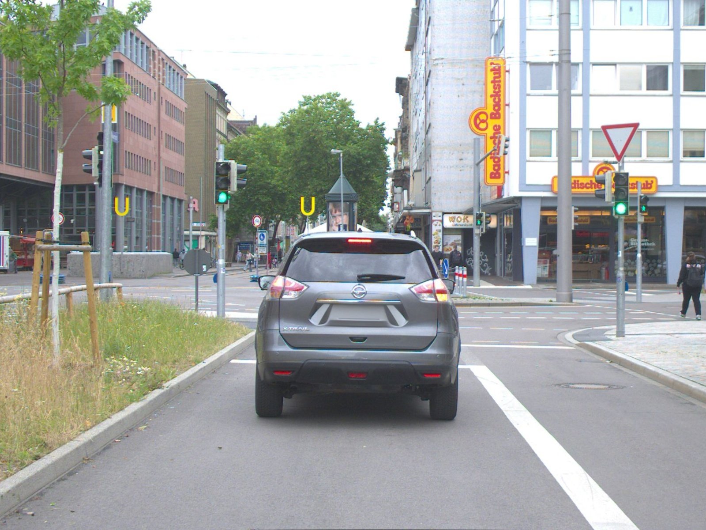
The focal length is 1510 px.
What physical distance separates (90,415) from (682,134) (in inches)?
2185

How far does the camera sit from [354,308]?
492 inches

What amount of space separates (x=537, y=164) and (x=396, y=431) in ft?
172

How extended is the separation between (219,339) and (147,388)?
6.94 metres

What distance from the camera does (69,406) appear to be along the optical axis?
1187cm

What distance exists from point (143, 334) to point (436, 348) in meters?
7.60

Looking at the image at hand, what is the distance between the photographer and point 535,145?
212 ft

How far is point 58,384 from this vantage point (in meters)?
12.1

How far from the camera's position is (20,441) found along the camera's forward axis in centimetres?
1076

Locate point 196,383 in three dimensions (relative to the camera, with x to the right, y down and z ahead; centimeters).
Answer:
(-167, 126, 1621)

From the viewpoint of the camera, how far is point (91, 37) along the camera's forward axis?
15.8 m

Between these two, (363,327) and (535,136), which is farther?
(535,136)

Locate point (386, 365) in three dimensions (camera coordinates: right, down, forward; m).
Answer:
(0.28, 0.82, 12.44)

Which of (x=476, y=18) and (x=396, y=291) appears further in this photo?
(x=476, y=18)

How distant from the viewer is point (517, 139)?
6030 cm

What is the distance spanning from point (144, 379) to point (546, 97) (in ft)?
165

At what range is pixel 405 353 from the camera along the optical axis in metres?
12.5

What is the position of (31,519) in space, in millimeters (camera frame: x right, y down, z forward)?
(-1805, 1419, 8527)

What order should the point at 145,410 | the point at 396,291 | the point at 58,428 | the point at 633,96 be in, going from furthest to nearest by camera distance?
the point at 633,96, the point at 145,410, the point at 396,291, the point at 58,428

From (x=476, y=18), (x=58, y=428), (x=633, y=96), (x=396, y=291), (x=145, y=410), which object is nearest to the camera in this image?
(x=58, y=428)

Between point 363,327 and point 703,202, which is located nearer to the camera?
point 363,327

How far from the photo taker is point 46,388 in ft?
40.2

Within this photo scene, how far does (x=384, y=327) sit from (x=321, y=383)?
70cm
